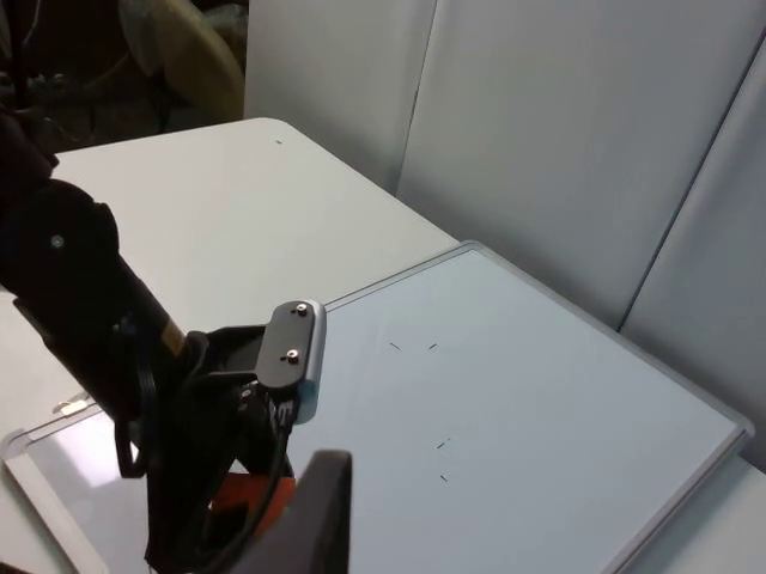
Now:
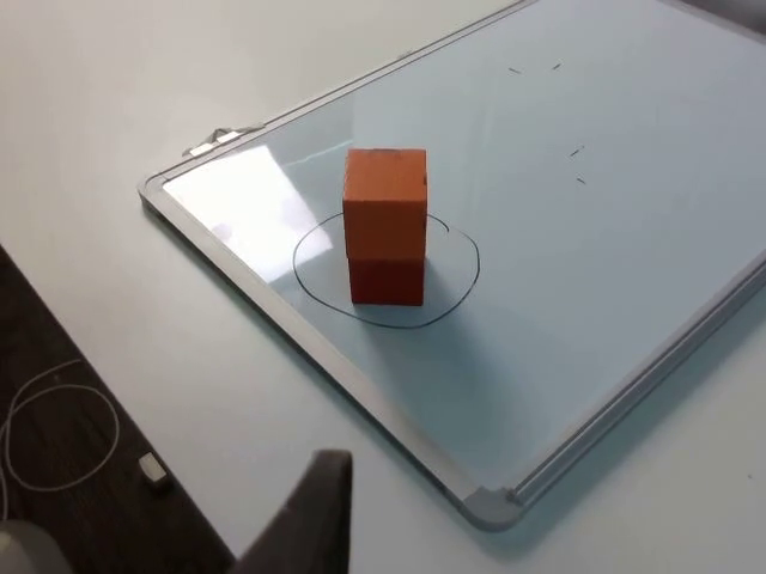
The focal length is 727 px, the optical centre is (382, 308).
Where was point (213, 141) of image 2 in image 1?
[87, 398]
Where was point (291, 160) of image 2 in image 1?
hidden
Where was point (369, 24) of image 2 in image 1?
[267, 275]
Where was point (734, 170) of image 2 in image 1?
[581, 480]
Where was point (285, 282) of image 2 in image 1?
out of view
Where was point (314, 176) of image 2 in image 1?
hidden
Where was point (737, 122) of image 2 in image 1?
[587, 427]
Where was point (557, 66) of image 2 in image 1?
[434, 345]
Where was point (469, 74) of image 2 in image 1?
[354, 344]
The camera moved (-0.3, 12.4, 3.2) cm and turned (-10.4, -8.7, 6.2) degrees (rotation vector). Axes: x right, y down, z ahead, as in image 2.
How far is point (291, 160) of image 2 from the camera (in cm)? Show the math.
In image 1: hidden, so can't triangulate
Depth by eye ≈ 61.7 cm
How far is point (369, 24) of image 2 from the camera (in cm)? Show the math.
In image 1: (267, 275)
Lens distortion: small
With the camera's turn undone = (267, 275) rotated by (10.4, 8.7, -6.2) degrees = (367, 148)
Shift in y = 148 - 24 = 124 px
Pixels from centre = 148 - 308 = -160 px
Depth = (focal length × move down - pixels from centre × move ahead) / shift = (727 × 12.4 - (-160) × 3.2) / 124 = (9014.8 - (-512)) / 124 = 9526.8 / 124 = 76.8 cm
